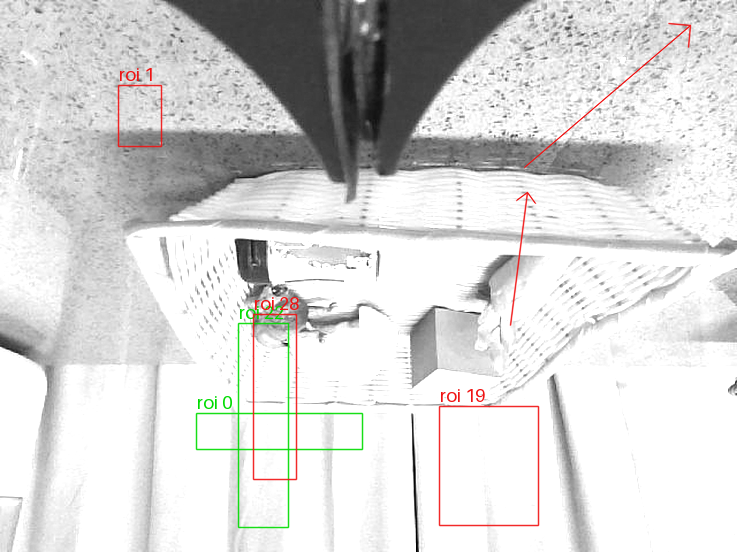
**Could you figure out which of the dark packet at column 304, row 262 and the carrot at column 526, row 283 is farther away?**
The carrot

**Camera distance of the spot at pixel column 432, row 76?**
78 millimetres

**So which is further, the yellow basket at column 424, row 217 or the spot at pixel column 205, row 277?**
The spot at pixel column 205, row 277

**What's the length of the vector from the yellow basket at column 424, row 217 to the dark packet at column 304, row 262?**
79 millimetres

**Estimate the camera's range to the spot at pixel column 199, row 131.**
282 millimetres

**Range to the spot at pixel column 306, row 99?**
82 millimetres

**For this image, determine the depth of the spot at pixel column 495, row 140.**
294 millimetres

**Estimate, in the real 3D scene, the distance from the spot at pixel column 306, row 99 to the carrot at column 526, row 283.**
323 millimetres

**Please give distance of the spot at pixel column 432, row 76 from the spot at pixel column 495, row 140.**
228 millimetres

